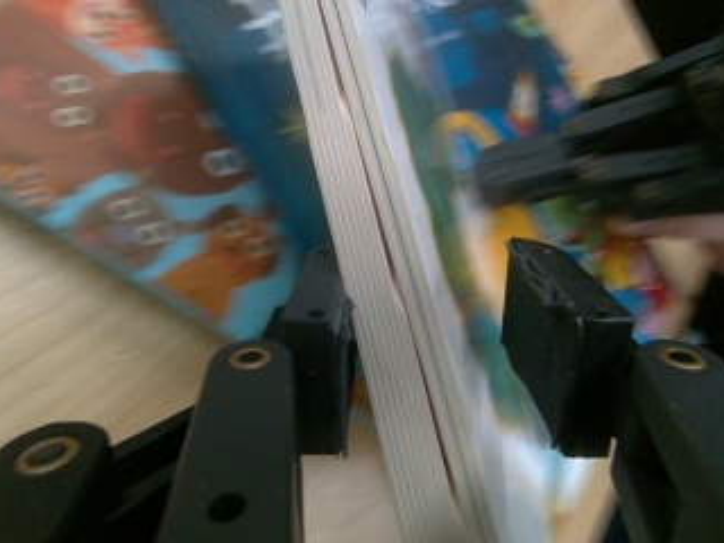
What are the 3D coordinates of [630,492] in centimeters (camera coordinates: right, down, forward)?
(3.9, 3.2, 7.0)

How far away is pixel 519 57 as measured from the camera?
0.842ft

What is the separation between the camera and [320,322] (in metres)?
0.08

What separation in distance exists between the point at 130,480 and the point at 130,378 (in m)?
0.10

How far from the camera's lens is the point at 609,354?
2.90 inches

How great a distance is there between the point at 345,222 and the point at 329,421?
0.04 m

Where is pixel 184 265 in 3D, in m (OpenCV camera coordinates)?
(-0.053, -0.002, 0.149)

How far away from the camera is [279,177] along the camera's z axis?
164 millimetres

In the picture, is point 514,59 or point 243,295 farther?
point 514,59

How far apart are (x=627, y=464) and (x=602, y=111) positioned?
17.4cm

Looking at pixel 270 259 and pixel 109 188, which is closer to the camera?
pixel 109 188

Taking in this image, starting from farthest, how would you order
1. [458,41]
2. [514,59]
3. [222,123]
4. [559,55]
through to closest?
[559,55], [514,59], [458,41], [222,123]

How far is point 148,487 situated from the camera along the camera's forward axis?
0.218ft

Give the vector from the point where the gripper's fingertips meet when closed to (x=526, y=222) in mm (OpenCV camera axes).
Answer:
(62, -25, 117)

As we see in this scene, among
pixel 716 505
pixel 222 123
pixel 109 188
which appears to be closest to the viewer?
pixel 716 505

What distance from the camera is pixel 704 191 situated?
0.18m

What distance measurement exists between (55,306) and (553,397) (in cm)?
13.9

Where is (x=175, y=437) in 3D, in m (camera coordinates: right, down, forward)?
(-0.027, 0.024, 0.072)

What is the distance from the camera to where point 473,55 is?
0.24m

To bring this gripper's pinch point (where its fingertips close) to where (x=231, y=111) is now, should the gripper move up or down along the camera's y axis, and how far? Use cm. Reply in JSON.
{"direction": "up", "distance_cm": 5.3}

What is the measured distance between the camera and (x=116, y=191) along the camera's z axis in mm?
143

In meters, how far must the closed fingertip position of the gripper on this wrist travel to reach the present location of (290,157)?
0.08

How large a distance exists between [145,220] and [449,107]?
13.7cm

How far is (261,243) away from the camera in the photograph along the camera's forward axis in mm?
164

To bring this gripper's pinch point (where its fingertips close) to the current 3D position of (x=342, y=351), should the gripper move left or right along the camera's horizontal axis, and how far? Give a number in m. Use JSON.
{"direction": "left", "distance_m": 0.018}

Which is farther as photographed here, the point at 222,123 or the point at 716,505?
the point at 222,123

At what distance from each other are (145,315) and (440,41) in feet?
0.56
